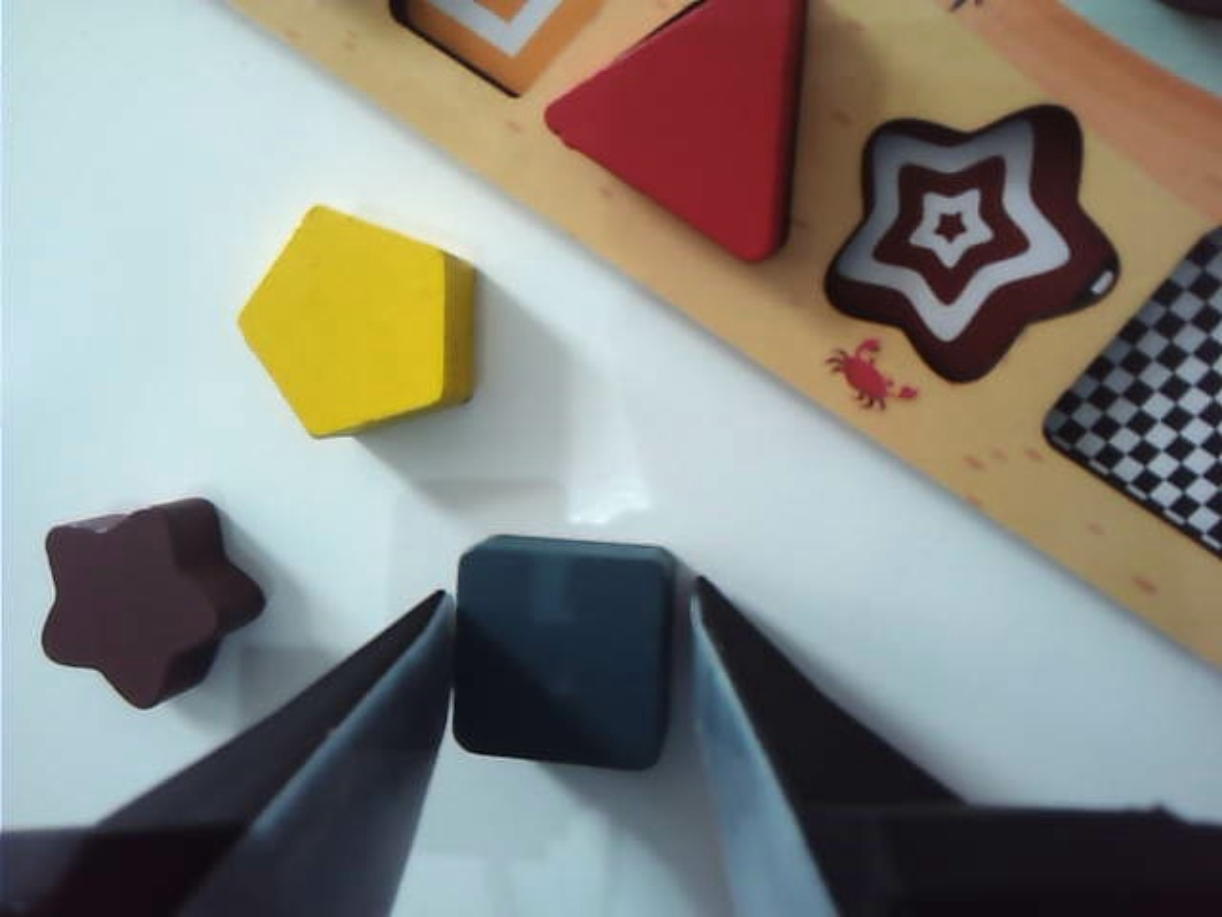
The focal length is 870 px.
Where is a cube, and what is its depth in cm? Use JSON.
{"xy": [564, 652], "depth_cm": 11.6}
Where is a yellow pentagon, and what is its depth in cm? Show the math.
Location: (363, 321)
Edge pixels: (251, 296), (474, 377)
Apparent span = sqrt((474 - 251)**2 + (377 - 296)**2) = 237 px
Physical span ~ 3.5 cm
Distance = focal length * physical span / apparent span = 870 * 3.5 / 237 = 12.8 cm
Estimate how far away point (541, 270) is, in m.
0.133
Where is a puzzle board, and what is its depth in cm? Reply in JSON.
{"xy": [991, 459], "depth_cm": 11.8}
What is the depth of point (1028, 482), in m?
0.118
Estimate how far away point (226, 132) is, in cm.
14.0
